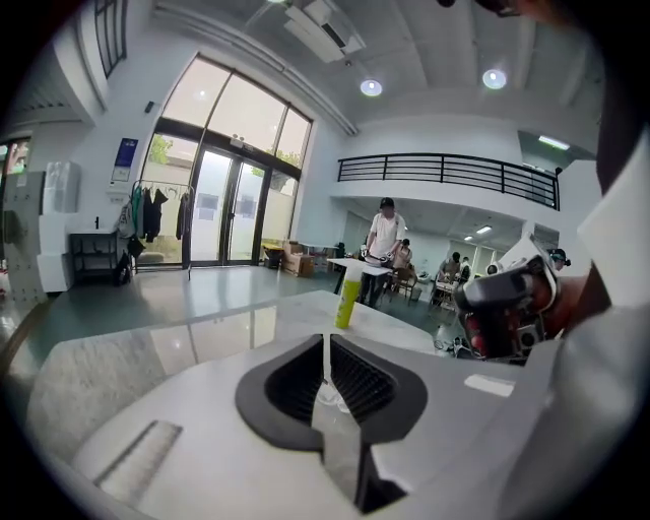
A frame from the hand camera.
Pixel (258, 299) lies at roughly 2.03 m from the camera.
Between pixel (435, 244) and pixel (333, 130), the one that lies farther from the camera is pixel (435, 244).
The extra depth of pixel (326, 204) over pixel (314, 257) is 0.73 m.
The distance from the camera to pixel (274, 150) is 3.07 m.
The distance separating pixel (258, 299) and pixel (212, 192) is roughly 2.22 m.
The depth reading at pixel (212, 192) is 2.41 m.
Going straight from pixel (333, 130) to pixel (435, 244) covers 6.36 m.
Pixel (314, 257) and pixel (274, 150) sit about 2.77 m from each other.
